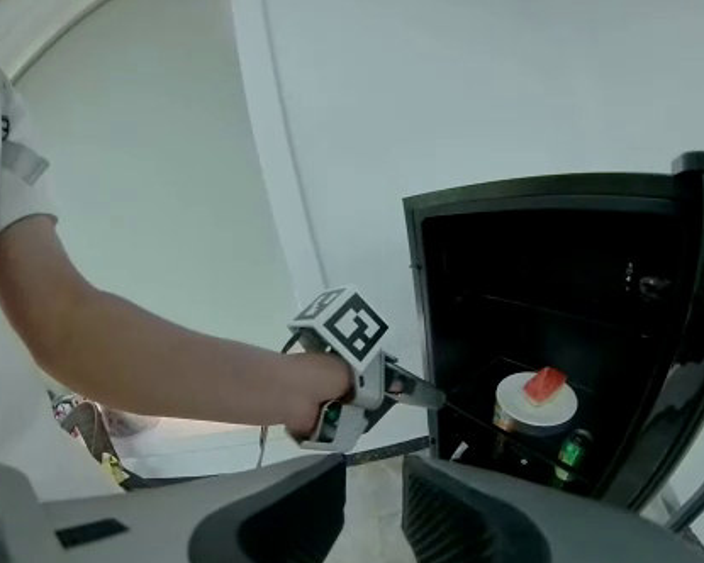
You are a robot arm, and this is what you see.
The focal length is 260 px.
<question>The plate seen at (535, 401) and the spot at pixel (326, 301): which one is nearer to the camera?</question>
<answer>spot at pixel (326, 301)</answer>
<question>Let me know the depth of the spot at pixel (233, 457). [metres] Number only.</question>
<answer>0.985</answer>
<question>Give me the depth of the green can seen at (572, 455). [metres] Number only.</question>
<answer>0.336</answer>
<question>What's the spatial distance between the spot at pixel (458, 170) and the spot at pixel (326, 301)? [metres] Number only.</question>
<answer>0.713</answer>
